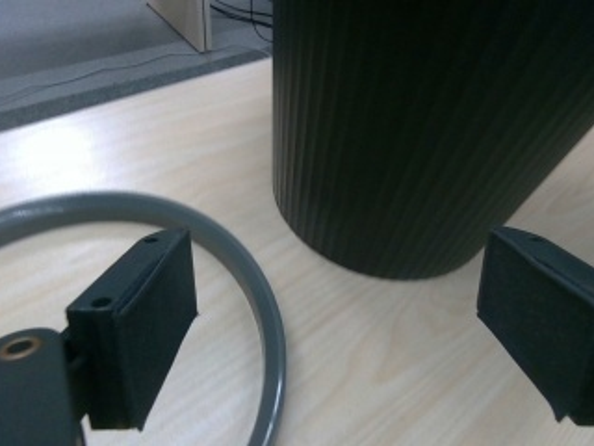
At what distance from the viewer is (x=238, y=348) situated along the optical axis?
25.8 cm

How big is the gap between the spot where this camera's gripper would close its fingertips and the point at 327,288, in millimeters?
184

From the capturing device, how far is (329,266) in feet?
1.00

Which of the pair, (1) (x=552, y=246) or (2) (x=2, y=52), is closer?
(1) (x=552, y=246)

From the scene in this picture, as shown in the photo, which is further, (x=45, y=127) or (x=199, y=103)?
(x=199, y=103)

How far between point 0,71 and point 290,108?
5.635 feet

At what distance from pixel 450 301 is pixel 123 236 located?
248 millimetres

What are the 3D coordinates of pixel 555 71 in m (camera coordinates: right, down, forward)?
(0.108, -0.063, 0.163)

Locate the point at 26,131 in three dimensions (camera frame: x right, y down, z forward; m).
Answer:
(-0.243, -0.083, 0.367)

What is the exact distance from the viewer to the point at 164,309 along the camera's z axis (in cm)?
8.4

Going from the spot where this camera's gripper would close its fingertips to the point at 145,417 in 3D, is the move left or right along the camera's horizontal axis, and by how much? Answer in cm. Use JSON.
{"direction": "left", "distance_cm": 4.1}

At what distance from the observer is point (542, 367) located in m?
0.08

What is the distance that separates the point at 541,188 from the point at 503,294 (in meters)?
0.36

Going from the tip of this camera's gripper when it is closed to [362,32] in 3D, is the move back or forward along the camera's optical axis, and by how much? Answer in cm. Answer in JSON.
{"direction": "forward", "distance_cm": 6.1}

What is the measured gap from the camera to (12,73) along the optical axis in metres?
1.49

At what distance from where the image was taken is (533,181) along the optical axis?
23.2 cm

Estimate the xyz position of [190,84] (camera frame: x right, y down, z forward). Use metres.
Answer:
(-0.116, -0.151, 0.442)

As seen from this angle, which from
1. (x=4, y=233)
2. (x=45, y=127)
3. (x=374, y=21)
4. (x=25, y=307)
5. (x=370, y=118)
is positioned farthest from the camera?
(x=45, y=127)

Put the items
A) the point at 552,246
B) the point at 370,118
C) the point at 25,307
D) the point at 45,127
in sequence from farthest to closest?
the point at 45,127 > the point at 25,307 > the point at 370,118 > the point at 552,246

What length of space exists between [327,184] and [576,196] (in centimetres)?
29.2

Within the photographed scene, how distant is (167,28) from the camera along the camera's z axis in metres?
1.84

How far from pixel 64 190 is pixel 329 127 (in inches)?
9.11

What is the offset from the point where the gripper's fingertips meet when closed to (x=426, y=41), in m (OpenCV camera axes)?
(0.040, -0.082, 0.050)

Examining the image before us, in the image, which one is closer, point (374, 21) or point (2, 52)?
point (374, 21)

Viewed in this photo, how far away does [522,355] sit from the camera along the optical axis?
3.25 inches

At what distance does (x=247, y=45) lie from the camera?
1.81m

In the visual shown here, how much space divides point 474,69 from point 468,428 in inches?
8.09
